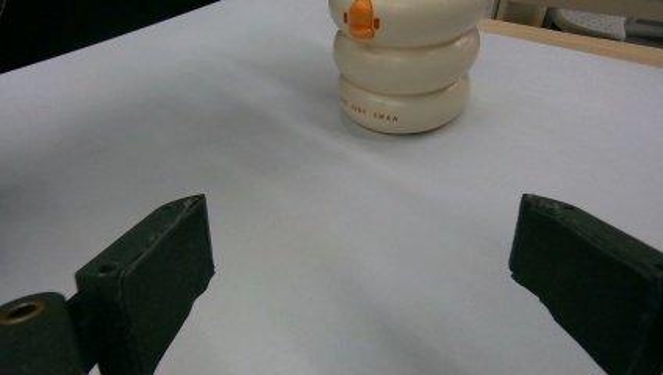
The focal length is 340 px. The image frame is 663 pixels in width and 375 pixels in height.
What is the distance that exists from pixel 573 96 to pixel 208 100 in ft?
1.030

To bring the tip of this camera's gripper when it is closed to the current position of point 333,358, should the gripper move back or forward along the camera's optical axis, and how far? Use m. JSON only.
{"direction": "forward", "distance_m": 0.035}

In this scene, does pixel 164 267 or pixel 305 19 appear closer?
pixel 164 267

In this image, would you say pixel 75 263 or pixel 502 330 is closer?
pixel 502 330

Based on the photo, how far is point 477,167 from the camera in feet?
0.734

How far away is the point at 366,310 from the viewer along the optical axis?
161 millimetres

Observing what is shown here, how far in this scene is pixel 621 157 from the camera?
219 mm

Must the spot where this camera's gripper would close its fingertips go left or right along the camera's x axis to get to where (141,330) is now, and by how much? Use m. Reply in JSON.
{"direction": "left", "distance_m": 0.044}

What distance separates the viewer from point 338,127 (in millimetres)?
270

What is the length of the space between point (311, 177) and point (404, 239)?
0.077 metres

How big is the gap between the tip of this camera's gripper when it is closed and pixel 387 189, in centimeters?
10.7

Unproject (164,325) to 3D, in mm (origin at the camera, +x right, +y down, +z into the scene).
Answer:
(-34, 29, 69)

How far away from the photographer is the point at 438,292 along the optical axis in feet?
0.539

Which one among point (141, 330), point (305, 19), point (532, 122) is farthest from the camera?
point (305, 19)

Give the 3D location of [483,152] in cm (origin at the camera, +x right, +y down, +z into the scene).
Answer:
(10.6, -2.4, 23.4)

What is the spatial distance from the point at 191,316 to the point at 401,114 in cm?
17.7

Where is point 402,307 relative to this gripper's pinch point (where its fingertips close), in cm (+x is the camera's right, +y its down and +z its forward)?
(2.5, 5.0, 4.8)

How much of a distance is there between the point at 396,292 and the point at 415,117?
125 mm

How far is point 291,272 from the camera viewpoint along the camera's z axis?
0.179 metres

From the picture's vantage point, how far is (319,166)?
0.238 metres

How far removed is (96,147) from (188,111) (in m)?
0.079

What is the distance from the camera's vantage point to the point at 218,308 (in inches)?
6.62

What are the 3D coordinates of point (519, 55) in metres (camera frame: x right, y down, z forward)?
(0.185, -0.129, 0.331)

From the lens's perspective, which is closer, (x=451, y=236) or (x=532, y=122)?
(x=451, y=236)

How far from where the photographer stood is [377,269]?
176 mm

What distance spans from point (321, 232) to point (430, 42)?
5.17 inches

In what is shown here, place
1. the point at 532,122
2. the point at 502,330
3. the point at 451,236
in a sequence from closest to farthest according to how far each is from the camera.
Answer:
the point at 502,330
the point at 451,236
the point at 532,122
